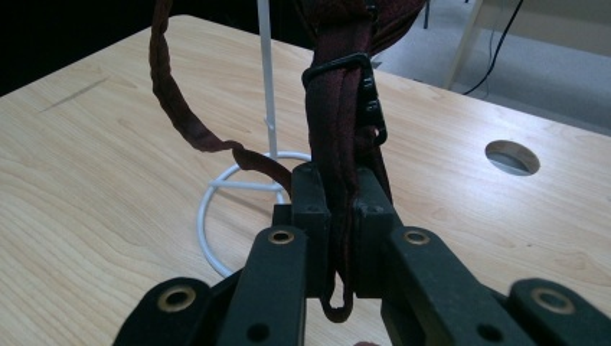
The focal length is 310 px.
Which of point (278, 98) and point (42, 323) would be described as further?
point (278, 98)

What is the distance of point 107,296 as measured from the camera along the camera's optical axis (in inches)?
8.62

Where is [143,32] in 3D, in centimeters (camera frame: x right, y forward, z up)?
(-25.6, 49.4, 22.3)

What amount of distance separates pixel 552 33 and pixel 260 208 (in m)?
1.37

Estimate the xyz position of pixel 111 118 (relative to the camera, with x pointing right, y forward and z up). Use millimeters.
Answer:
(-217, 350, 60)

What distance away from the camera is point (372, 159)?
0.344 ft

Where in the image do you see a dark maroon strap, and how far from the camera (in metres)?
[335,144], 0.085 metres

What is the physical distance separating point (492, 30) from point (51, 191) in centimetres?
149.9

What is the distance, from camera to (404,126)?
33.6cm

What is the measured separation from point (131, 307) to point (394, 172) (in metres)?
0.24

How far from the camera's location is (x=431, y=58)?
5.878ft

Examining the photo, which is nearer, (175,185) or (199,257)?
(199,257)

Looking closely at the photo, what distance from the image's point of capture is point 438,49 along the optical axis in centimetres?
185.6

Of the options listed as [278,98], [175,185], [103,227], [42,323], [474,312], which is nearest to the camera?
[474,312]

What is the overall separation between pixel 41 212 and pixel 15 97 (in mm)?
213

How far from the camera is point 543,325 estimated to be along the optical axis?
0.05 metres

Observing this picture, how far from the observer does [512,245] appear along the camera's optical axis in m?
0.24

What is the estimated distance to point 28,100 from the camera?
1.233 ft
